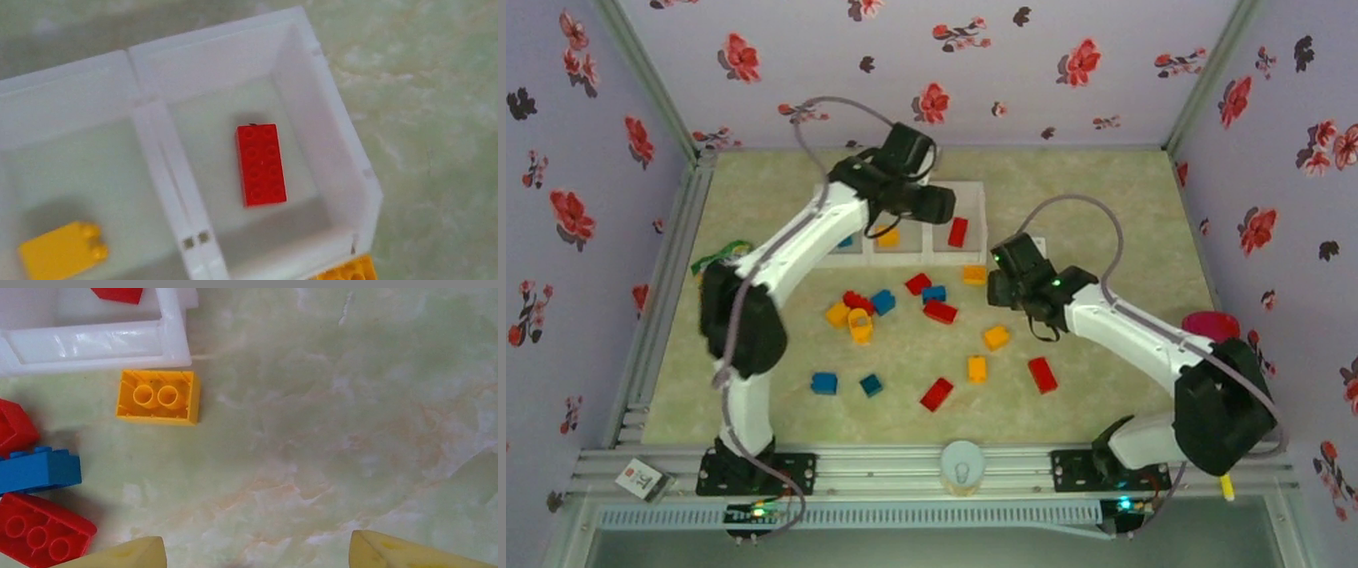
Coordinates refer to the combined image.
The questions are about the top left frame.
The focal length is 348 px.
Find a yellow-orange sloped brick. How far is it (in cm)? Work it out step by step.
Position in the image: (62, 251)
Edges: (55, 230), (74, 275)
Size in pixels = sqrt((74 - 55)^2 + (275 - 230)^2) = 49 px
Actual size ≈ 3.2 cm
Depth = focal length * actual size / size in pixels = 348 * 3.2 / 49 = 22.7 cm
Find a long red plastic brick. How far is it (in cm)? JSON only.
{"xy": [261, 164], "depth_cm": 26.9}
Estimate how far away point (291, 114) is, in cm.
29.7
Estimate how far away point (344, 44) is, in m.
0.329
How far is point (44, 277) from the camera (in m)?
0.219
